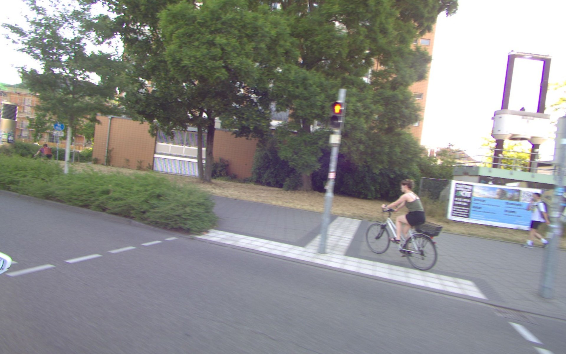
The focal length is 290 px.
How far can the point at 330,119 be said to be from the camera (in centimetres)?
616

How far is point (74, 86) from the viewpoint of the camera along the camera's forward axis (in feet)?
30.3

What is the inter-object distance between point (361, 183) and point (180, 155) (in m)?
18.1

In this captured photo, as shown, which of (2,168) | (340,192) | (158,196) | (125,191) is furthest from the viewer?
(340,192)

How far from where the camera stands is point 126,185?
7.52 m

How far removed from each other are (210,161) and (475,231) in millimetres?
14351

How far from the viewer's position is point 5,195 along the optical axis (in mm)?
8988

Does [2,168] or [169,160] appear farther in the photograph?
[169,160]

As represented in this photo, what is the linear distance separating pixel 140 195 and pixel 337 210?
8.15 meters

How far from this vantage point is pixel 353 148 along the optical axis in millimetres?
13368

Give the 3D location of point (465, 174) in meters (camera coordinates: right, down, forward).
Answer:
(9.32, -0.52, 14.93)

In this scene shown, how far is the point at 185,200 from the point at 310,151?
7614 millimetres

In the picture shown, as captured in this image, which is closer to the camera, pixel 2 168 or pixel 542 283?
pixel 542 283

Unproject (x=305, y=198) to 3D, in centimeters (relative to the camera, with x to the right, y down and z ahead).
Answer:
(124, 73, 1684)

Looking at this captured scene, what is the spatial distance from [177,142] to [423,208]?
2696 centimetres

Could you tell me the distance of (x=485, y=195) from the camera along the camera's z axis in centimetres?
1285

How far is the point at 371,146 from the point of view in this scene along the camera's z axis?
48.3 feet

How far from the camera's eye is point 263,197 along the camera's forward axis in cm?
1494

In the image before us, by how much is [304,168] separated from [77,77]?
9067 mm

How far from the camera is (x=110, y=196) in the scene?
7.47 meters

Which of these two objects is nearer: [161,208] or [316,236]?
[161,208]

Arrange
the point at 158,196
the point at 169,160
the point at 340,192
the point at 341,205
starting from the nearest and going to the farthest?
the point at 158,196
the point at 341,205
the point at 340,192
the point at 169,160

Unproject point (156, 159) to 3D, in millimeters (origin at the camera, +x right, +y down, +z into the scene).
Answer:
(-12726, -2422, 29046)
